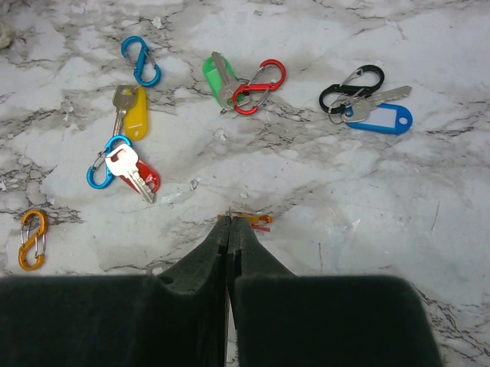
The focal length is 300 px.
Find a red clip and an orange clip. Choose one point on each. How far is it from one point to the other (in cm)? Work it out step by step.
Red clip: at (249, 87), depth ≈ 23.4 cm
Orange clip: at (31, 241), depth ≈ 25.4 cm
Offset across the image ≈ 22.3 cm
Depth offset = 25.4 - 23.4 = 2.0 cm
Total distance = √(offset across the image² + depth offset²) = √(22.3² + 2.0²) = 22.4 cm
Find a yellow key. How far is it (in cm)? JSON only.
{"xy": [136, 116], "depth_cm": 25.2}
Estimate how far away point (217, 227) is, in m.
0.125
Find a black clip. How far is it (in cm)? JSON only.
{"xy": [353, 91], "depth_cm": 22.1}
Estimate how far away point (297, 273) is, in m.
0.218
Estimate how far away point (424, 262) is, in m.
0.204
